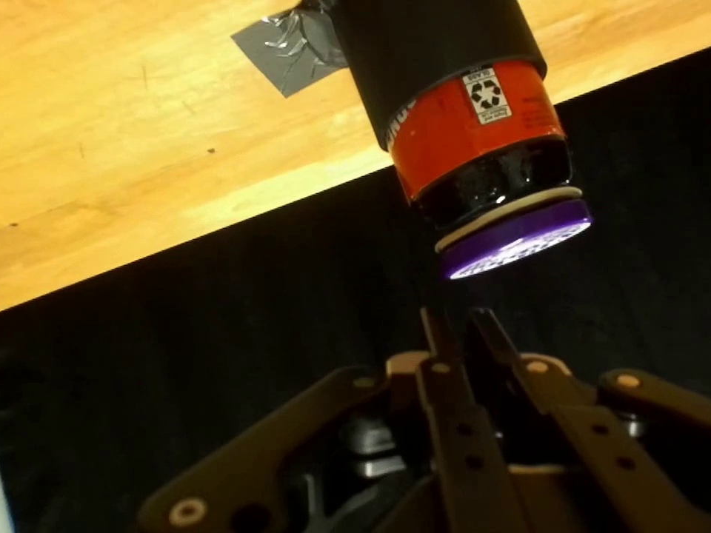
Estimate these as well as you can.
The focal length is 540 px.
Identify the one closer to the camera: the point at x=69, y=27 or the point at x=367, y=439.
point at x=367, y=439
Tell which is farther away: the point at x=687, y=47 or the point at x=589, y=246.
point at x=589, y=246
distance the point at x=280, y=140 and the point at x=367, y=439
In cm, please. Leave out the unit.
28.8
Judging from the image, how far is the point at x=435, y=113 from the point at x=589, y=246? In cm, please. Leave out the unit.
70.0
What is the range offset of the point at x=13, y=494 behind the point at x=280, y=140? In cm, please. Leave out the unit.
50.9
